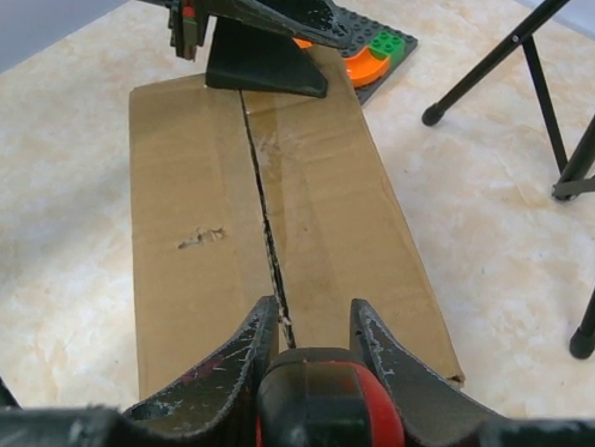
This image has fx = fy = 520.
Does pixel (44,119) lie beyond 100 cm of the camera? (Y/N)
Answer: N
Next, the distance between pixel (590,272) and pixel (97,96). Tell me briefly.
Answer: The distance from pixel (590,272) to pixel (97,96) is 55.9 cm.
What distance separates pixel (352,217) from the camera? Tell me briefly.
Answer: Pixel (352,217) sits 28.3 cm from the camera.
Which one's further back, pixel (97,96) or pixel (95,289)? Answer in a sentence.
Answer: Between pixel (95,289) and pixel (97,96), the one that lies farther from the camera is pixel (97,96).
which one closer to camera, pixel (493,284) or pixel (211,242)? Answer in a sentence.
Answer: Comparing how far pixel (493,284) and pixel (211,242) are from the camera, the nearer is pixel (211,242).
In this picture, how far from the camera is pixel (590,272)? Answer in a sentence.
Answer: The distance between the camera and pixel (590,272) comes out to 44.4 cm.
